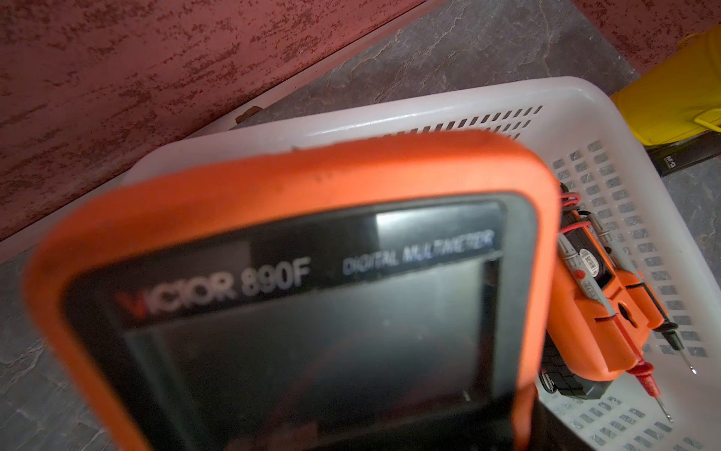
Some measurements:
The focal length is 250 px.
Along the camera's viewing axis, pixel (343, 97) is 11 inches out.
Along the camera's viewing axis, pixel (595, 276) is 7 inches out.
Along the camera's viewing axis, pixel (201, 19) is 8 inches out.
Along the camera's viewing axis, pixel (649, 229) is 7 inches out.
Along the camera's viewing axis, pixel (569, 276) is 7 inches out.
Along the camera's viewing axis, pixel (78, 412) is 7 inches out.
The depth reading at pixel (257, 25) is 9 inches.
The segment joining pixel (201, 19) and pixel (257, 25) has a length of 2 inches.
